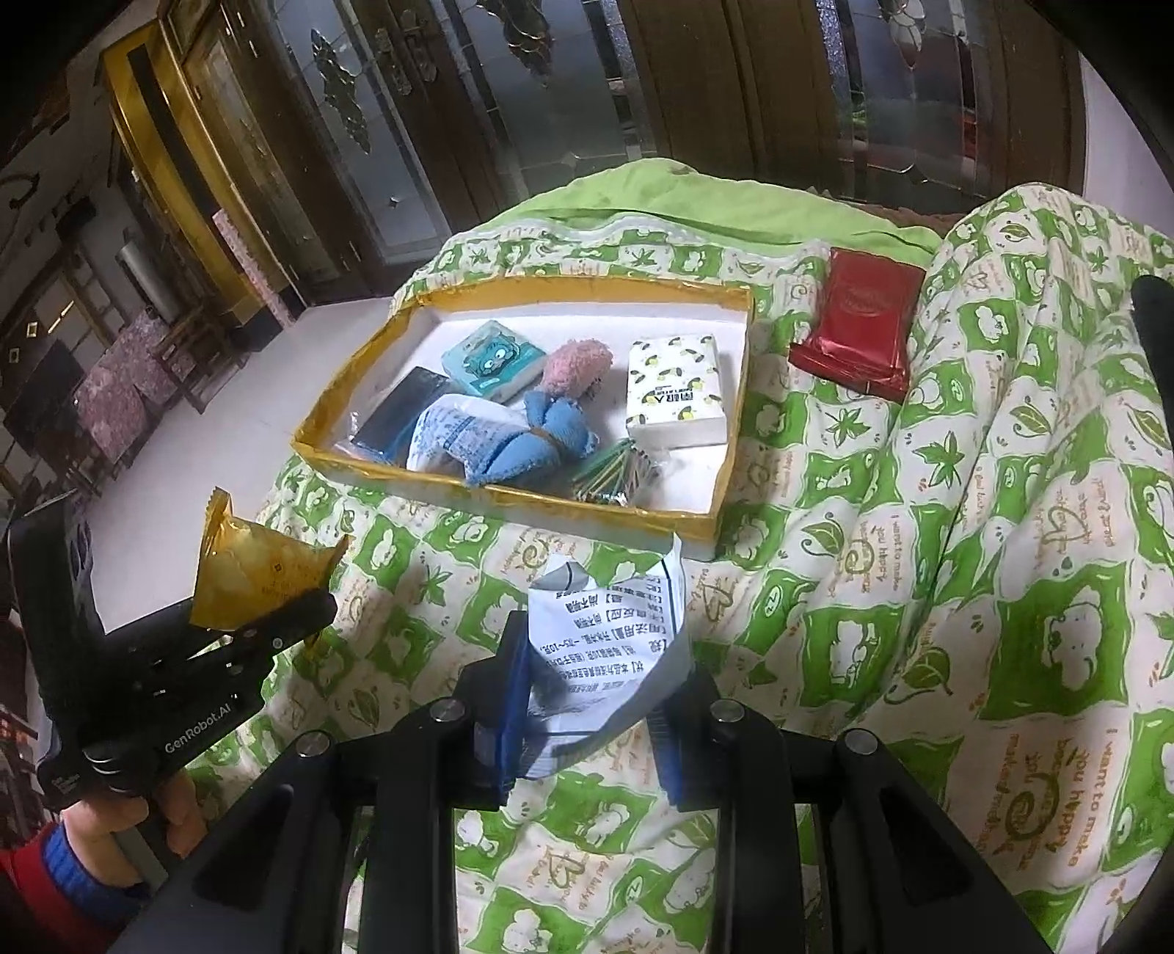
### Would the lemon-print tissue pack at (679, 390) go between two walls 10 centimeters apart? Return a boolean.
true

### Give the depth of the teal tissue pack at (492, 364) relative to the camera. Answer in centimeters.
~30.6 centimeters

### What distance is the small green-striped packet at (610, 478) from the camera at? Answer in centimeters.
~22.3 centimeters

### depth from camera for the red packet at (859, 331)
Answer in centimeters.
~23.1 centimeters

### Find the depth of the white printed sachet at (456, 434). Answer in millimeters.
~250 millimeters

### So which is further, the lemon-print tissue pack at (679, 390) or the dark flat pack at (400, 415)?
the dark flat pack

